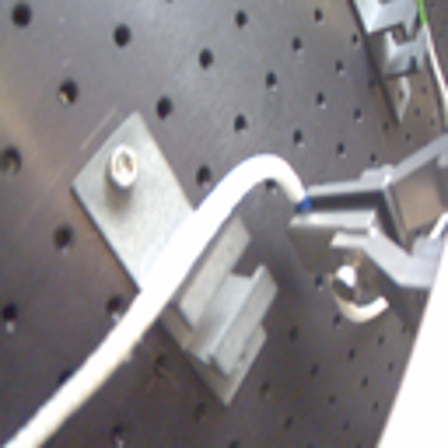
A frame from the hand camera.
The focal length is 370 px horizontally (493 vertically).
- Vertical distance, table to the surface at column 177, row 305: 3 cm
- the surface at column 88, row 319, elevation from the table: 0 cm
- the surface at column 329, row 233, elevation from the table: 4 cm
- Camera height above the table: 11 cm
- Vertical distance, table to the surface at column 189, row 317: 3 cm
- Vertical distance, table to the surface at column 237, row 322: 3 cm
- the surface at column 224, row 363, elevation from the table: 3 cm
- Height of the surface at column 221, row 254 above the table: 3 cm
